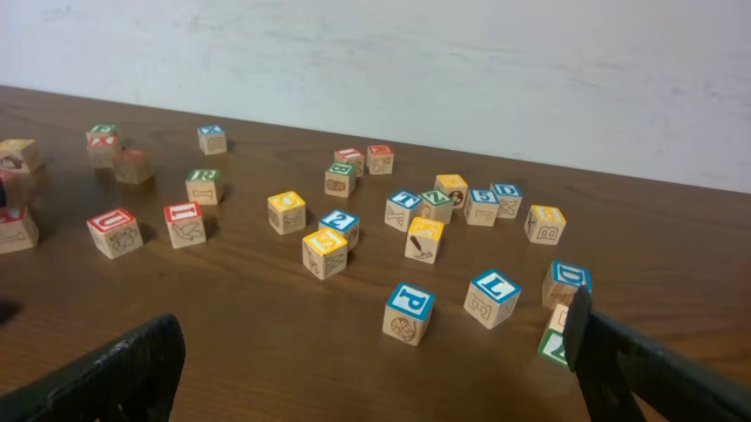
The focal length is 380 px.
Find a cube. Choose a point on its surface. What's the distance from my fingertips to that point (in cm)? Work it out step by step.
Where the fingertips would meet: pixel (371, 349), depth ≈ 9.5 cm
Cube: pixel (411, 303), depth ≈ 28.7 cm
Forward = object depth - fingertip depth = 28.7 - 9.5 = 19.2 cm
Right of the fingertips ≈ 3.0 cm
Down from the fingertips ≈ 3.6 cm
Straight-line distance = √(forward² + right² + down²) = √(19.2² + 3.0² + 3.6²) = 19.8 cm
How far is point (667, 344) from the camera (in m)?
0.313
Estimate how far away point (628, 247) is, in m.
0.426
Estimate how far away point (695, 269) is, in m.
0.403
